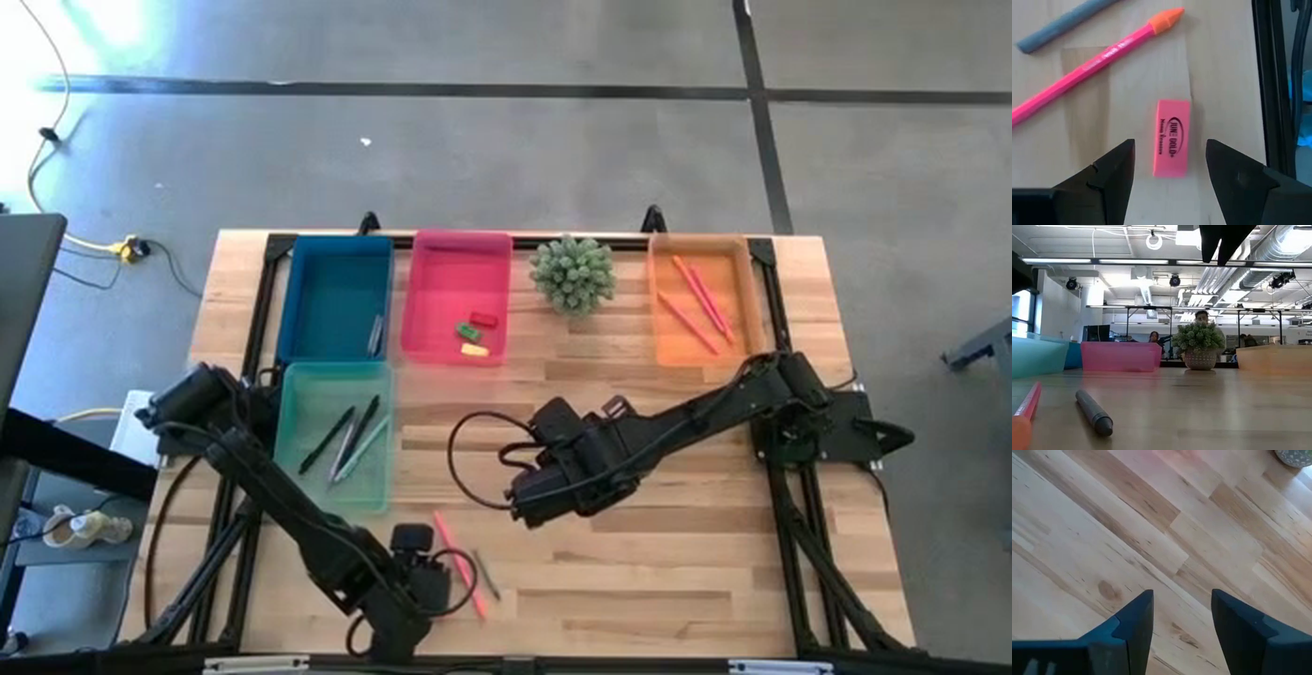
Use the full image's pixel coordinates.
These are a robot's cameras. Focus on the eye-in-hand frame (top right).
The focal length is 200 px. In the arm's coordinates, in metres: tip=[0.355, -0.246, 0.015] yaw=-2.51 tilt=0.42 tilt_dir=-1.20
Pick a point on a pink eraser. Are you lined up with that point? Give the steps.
Pink eraser: at (1172, 137)
Going straight down, the gripper lands at: (1167, 145)
Offset right in the picture ≈ 0.003 m
Offset up in the picture ≈ 0.004 m
Picture right, in the arm's axes = (cos(yaw), sin(yaw)) = (cos(-2.51), sin(-2.51)) = (-0.807, -0.590)
Picture up, in the arm's axes = (-sin(yaw), cos(yaw)) = (0.590, -0.807)
Move = offset right × picture right + offset up × picture up = 0.003 × (-0.807, -0.590) + 0.004 × (0.590, -0.807) = (0.000, -0.005) m
New position = tip + move = (0.355, -0.246) + (0.000, -0.005) = (0.355, -0.251) m
Length of the move = √(0.000² + (-0.005)²) = 0.005 m
Lined up (within 0.02 m)? 0.005 < 0.02, so yes
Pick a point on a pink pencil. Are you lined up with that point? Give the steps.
Pink pencil: at (1061, 81)
Going straight down, the gripper lands at: (1167, 145)
Offset right in the picture ≈ -0.066 m
Offset up in the picture ≈ 0.040 m
Picture right, in the arm's axes = (cos(yaw), sin(yaw)) = (cos(-2.51), sin(-2.51)) = (-0.807, -0.590)
Picture up, in the arm's axes = (-sin(yaw), cos(yaw)) = (0.590, -0.807)
Move = offset right × picture right + offset up × picture up = -0.066 × (-0.807, -0.590) + 0.040 × (0.590, -0.807) = (0.077, 0.007) m
New position = tip + move = (0.355, -0.246) + (0.077, 0.007) = (0.432, -0.239) m
Length of the move = √(0.077² + 0.007²) = 0.077 m
Lined up (within 0.02 m)? 0.077 ≥ 0.02, so no
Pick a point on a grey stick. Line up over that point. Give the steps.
Grey stick: at (1061, 25)
Going straight down, the gripper lands at: (1167, 145)
Offset right in the picture ≈ -0.068 m
Offset up in the picture ≈ 0.075 m
Picture right, in the arm's axes = (cos(yaw), sin(yaw)) = (cos(-2.51), sin(-2.51)) = (-0.807, -0.590)
Picture up, in the arm's axes = (-sin(yaw), cos(yaw)) = (0.590, -0.807)
Move = offset right × picture right + offset up × picture up = -0.068 × (-0.807, -0.590) + 0.075 × (0.590, -0.807) = (0.099, -0.020) m
New position = tip + move = (0.355, -0.246) + (0.099, -0.020) = (0.454, -0.266) m
Length of the move = √(0.099² + (-0.020)²) = 0.101 m
Already lined up (within 0.02 m)? 0.101 ≥ 0.02, so no
